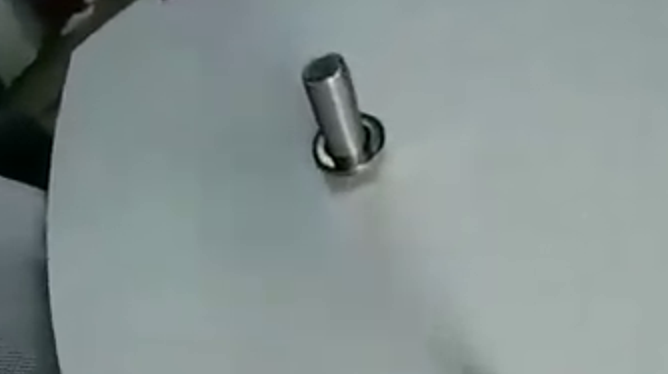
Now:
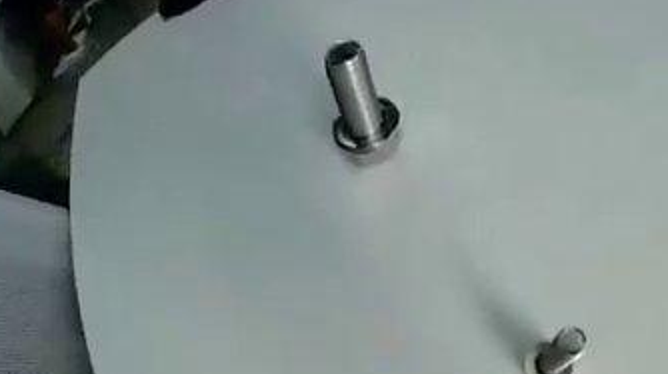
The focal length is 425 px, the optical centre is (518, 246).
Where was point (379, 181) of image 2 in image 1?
[357, 199]
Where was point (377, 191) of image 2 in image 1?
[353, 213]
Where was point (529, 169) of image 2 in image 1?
[515, 202]
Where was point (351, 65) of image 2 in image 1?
[332, 82]
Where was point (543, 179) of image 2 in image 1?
[529, 214]
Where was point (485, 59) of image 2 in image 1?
[480, 75]
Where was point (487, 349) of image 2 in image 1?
out of view
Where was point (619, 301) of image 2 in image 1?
[597, 351]
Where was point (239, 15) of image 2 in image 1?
[233, 4]
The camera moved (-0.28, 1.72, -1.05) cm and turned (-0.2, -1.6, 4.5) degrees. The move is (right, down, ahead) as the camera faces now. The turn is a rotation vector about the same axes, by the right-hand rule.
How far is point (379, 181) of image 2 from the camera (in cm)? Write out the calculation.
Match in image 1: (357, 199)
Lens distortion: too large to triangulate
Depth by eye: about 20.2 cm
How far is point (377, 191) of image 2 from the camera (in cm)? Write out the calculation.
Match in image 1: (353, 213)
Lens distortion: too large to triangulate
Depth by eye: about 19.9 cm
